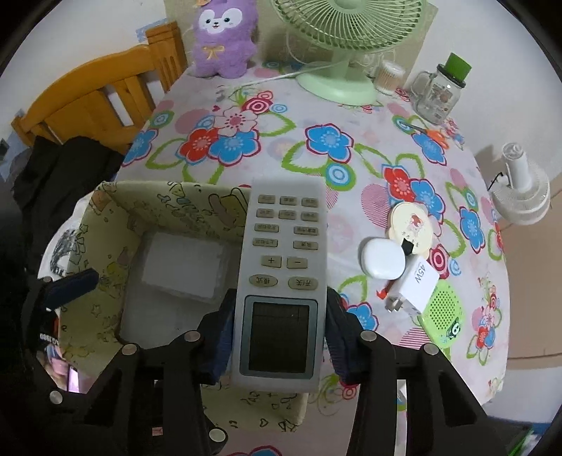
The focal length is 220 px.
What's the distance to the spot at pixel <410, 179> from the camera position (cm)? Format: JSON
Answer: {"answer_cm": 28.1}
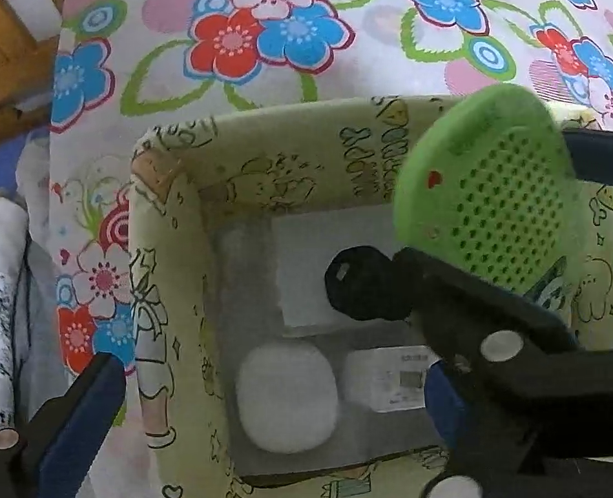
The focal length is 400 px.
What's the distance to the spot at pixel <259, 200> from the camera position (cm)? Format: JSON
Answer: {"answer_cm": 16.6}
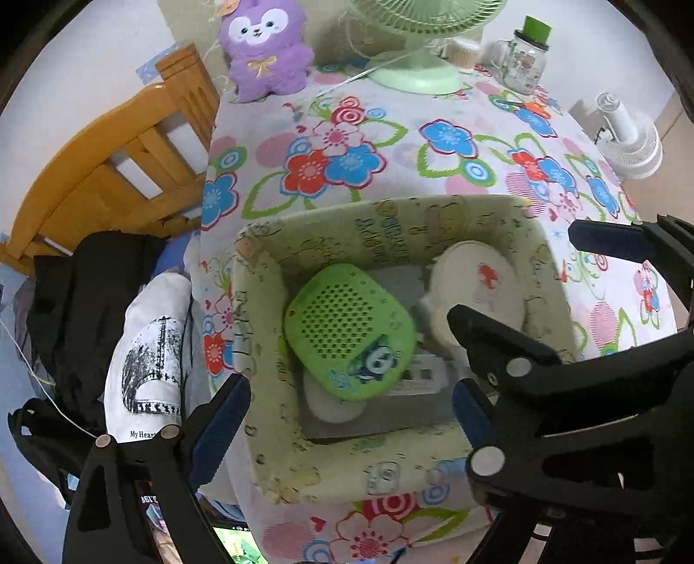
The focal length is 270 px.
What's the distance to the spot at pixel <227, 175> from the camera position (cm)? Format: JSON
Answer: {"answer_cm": 28.5}
